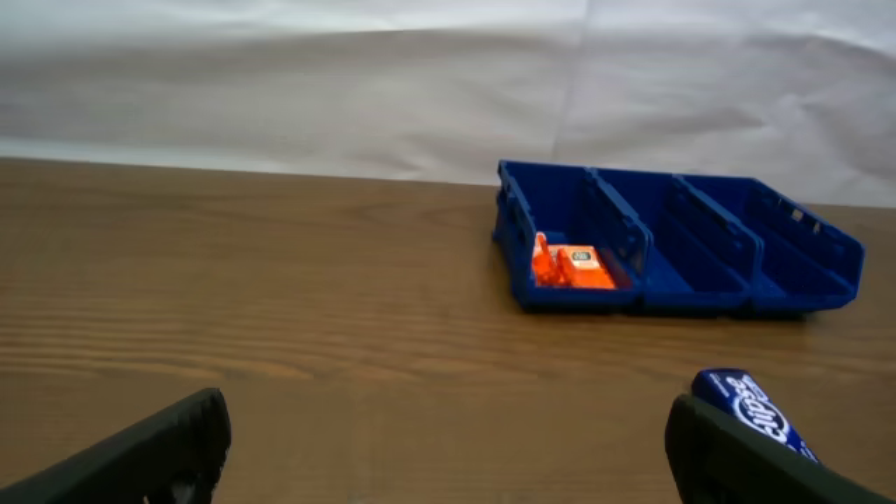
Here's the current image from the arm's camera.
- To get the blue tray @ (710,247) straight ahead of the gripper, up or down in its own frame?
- down
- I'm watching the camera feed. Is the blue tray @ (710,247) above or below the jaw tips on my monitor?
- above
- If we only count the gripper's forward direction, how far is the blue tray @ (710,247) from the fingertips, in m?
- 0.331m
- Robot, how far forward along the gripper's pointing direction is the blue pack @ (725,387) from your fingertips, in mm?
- 174mm
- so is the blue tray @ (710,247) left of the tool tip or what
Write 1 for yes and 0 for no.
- 0
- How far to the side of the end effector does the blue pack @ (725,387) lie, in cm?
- 18.4cm to the right
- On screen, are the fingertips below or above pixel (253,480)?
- above
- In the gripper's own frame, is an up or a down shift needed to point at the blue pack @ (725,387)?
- down
